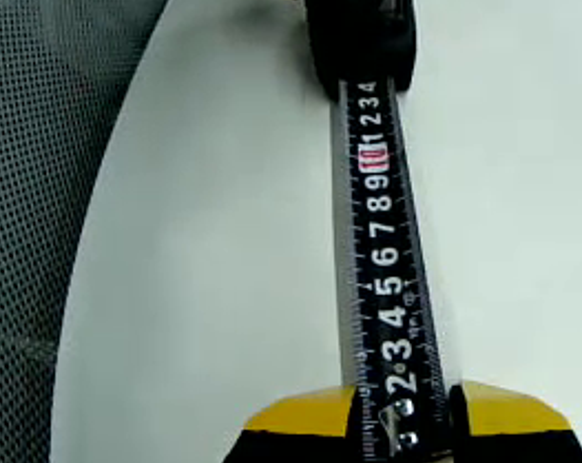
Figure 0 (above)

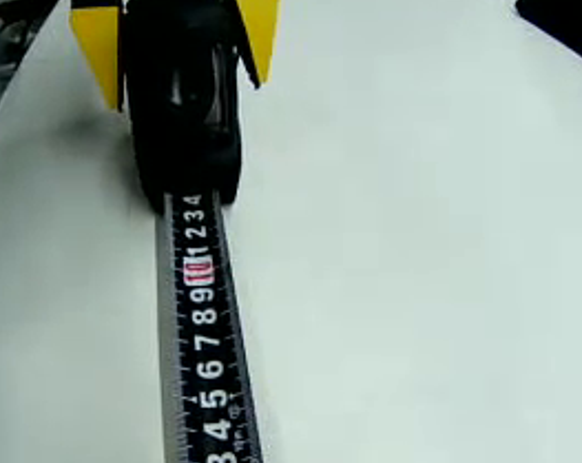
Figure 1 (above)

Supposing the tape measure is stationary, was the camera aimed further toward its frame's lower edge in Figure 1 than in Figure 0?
No.

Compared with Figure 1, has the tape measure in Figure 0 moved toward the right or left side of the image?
Right.

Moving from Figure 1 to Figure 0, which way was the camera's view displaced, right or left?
Left.

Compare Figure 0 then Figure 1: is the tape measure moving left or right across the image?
Left.

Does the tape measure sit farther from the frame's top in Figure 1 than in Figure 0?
Yes.

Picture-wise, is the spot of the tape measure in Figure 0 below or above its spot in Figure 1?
Above.

